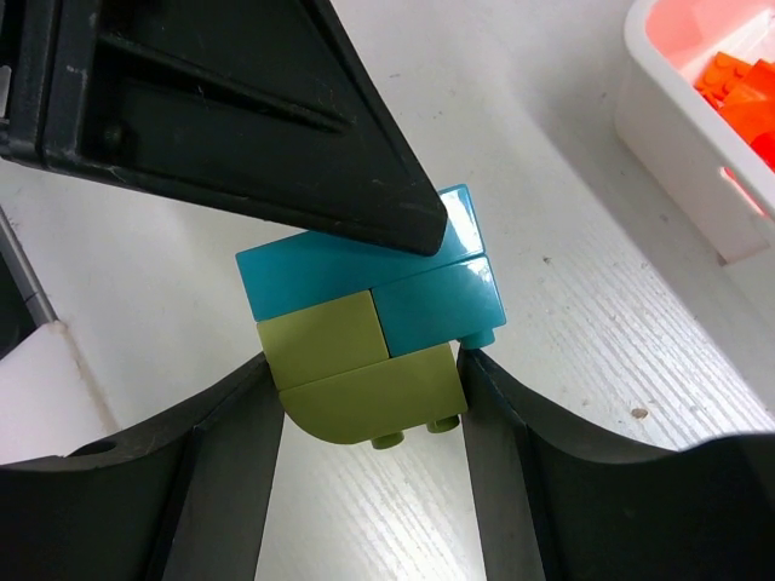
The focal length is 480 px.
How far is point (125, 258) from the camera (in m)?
0.247
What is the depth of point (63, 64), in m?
0.076
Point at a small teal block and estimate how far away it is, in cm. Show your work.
Position in the image: (448, 303)
Edges: (382, 330), (498, 296)
Size in the image = √((498 − 382)² + (330 − 296)²) = 121 px
True size ≈ 3.1 cm
Distance = focal length × true size ÷ size in the image = 480 × 3.1 ÷ 121 = 12.3 cm
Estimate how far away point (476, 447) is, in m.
0.118
